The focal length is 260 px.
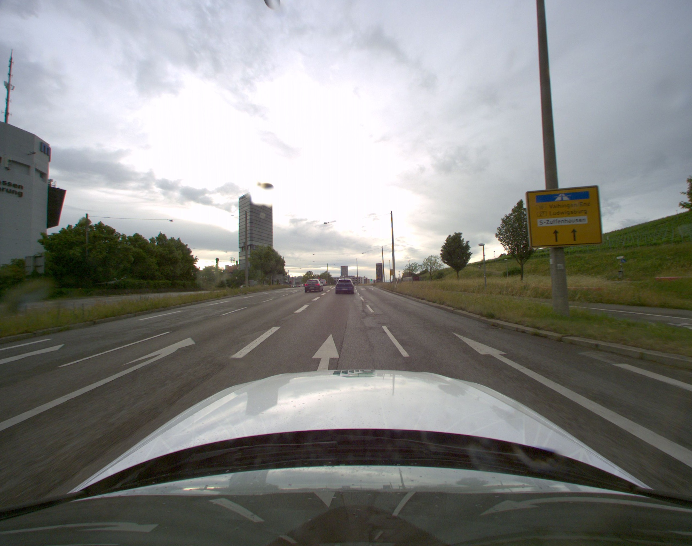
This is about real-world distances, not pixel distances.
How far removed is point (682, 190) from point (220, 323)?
18742mm

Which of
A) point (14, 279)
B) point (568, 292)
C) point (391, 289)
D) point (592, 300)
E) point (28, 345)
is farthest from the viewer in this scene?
point (14, 279)

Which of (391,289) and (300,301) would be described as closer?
(300,301)

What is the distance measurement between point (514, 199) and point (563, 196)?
134 cm

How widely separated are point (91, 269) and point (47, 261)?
5.27 meters

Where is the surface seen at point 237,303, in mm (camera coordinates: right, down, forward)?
(-7023, 1968, 16050)

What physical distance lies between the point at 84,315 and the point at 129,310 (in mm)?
2330

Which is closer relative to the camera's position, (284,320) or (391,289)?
(284,320)

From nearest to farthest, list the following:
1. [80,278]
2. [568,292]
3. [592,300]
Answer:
1. [592,300]
2. [568,292]
3. [80,278]

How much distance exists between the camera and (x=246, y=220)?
38.8 meters

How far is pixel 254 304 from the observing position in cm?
1511

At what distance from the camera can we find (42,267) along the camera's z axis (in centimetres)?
2827

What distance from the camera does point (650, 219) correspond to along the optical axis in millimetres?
7019

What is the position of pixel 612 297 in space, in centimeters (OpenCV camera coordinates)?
(1134, 113, 1124)

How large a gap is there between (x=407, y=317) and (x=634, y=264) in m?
39.3

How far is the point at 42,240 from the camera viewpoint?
3455 centimetres

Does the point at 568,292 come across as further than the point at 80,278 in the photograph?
No

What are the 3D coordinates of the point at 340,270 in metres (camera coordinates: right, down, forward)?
(-2.93, -0.38, 75.48)

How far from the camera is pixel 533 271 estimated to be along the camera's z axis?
49114mm

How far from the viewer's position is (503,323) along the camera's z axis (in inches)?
289

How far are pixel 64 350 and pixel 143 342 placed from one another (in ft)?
5.34

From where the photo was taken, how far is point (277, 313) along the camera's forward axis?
10.7 metres

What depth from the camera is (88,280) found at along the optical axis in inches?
1402
